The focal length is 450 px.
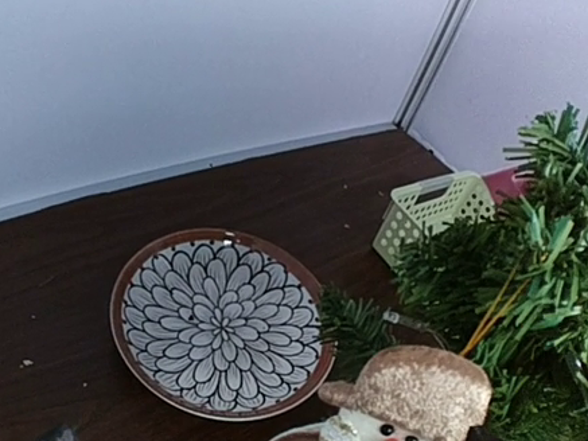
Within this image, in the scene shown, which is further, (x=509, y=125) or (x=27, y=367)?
(x=509, y=125)

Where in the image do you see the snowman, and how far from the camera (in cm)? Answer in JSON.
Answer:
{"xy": [389, 438], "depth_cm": 14.7}

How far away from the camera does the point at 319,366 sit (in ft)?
1.274

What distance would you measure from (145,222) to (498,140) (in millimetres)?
643

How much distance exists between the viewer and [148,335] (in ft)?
1.229

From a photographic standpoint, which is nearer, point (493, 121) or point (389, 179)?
point (389, 179)

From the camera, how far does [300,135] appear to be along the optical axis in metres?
0.743

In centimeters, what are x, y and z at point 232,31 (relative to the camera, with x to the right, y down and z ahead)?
(-7.2, -22.7, 50.8)

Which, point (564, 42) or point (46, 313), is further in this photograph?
point (564, 42)

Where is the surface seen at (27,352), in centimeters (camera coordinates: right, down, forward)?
(-22.8, 11.5, 33.2)

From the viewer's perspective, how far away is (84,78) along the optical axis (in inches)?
16.62

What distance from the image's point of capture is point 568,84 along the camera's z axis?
0.656 m

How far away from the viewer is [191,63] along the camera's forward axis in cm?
50.4

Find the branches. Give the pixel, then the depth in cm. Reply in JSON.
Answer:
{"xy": [577, 277], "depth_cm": 13.0}

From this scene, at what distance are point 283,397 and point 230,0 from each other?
0.422 metres

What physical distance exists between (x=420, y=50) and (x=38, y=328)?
77.2cm

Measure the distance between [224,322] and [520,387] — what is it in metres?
0.308

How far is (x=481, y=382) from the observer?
13.0 cm

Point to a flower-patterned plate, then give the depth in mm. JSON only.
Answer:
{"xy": [221, 322], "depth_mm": 412}

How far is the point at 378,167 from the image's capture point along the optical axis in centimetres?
72.5
